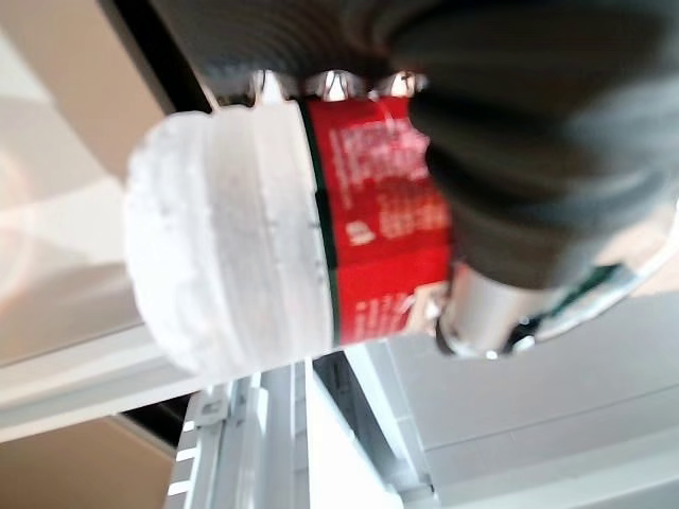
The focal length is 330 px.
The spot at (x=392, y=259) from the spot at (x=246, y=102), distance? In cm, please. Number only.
5.6
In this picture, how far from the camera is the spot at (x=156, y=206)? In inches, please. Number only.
2.8
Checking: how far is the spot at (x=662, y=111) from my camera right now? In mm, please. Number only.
42
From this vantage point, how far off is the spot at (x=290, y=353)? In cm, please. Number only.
8.5
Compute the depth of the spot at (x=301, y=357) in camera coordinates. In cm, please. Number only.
8.8
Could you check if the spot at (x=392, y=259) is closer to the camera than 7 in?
yep
